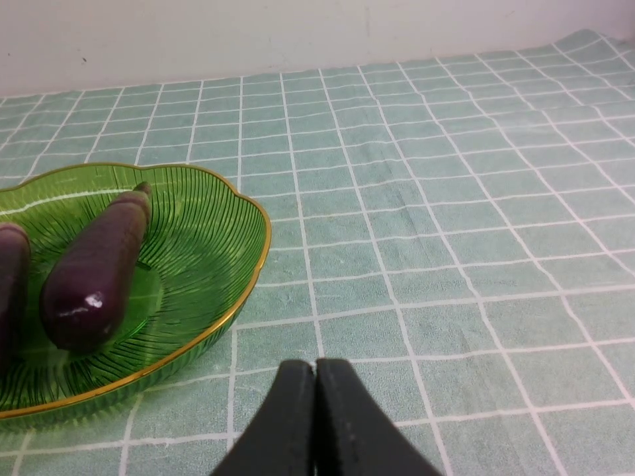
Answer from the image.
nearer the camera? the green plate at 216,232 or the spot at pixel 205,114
Should be the green plate at 216,232.
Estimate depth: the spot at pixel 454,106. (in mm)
It's 622 mm away.
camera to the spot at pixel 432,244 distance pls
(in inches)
Roughly 16.4 in from the viewpoint.
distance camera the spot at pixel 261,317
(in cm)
The spot at pixel 261,317 sits about 35.9 cm away.
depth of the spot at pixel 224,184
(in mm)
Close to 424 mm.
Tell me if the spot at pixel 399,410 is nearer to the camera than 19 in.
yes
